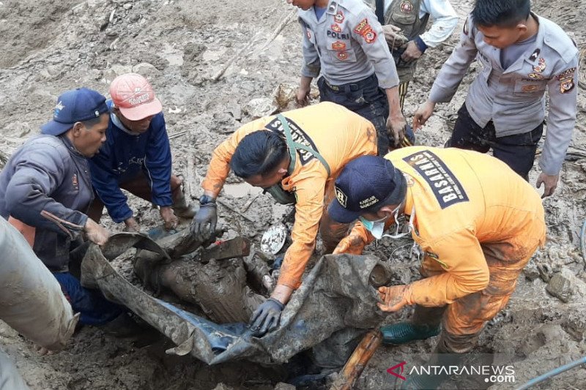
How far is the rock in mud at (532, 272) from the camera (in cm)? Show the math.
Edge pixels: (531, 262), (531, 281)
Actual size ~ 13.8 cm
Size in pixels = 281 - 262 = 19 px
Focal length ~ 500 px
Depth = focal length * actual size / size in pixels = 500 * 13.8 / 19 = 363.2 cm
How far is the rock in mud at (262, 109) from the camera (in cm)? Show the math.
Edge pixels: (243, 111), (276, 103)
Actual size ~ 35.7 cm
Size in pixels = sqrt((276 - 243)**2 + (111 - 103)**2) = 34 px
Depth = focal length * actual size / size in pixels = 500 * 35.7 / 34 = 525.0 cm
